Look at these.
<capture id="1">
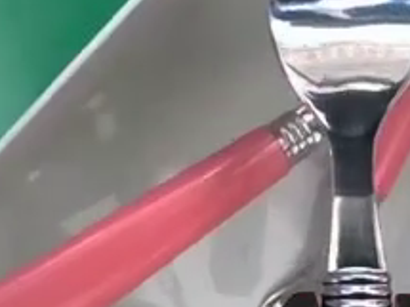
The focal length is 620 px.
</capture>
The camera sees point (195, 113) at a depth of 17.4 centimeters.
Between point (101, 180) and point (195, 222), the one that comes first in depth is point (195, 222).
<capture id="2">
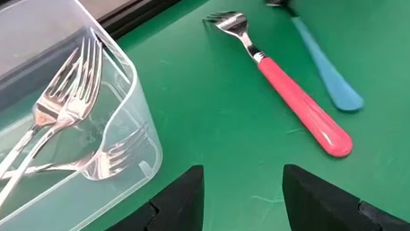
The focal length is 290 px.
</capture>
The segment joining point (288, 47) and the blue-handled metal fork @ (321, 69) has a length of 3.9 centimeters.
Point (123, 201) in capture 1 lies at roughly 17.8 centimeters from the camera.
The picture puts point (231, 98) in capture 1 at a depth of 17.3 centimeters.
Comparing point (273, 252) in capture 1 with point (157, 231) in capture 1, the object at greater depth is point (273, 252) in capture 1.
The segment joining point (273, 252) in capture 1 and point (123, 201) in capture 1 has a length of 4.6 centimeters.
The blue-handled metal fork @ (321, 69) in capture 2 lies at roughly 23.8 centimeters from the camera.
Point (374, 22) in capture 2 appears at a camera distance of 26.2 centimeters.
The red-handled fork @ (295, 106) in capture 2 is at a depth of 21.0 centimeters.
